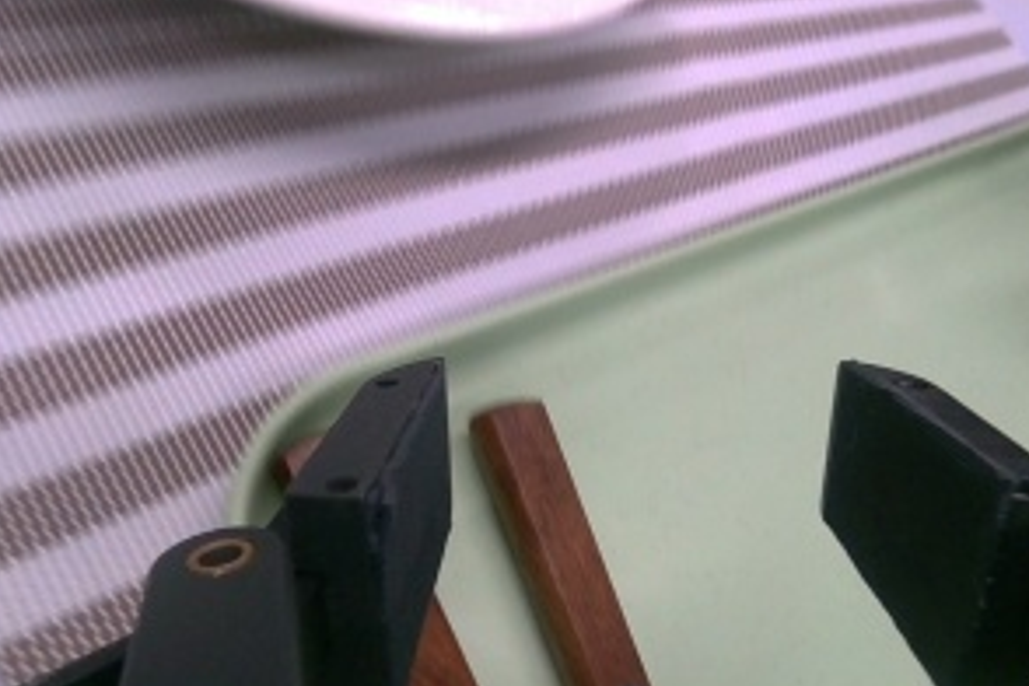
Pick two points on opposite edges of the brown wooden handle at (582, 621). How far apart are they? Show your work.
Actual span: about 1.3 cm
Edges: (553, 633), (618, 608)
Apparent span = sqrt((618 - 553)^2 + (633 - 608)^2) = 70 px
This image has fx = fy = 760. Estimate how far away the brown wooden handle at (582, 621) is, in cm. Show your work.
Distance = focal length * actual span / apparent span = 760 * 1.3 / 70 = 14.1 cm
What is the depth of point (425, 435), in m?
0.093
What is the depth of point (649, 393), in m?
0.182
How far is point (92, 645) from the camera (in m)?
0.119
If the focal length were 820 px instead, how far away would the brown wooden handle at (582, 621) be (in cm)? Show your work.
Distance = focal length * actual span / apparent span = 820 * 1.3 / 70 = 15.2 cm
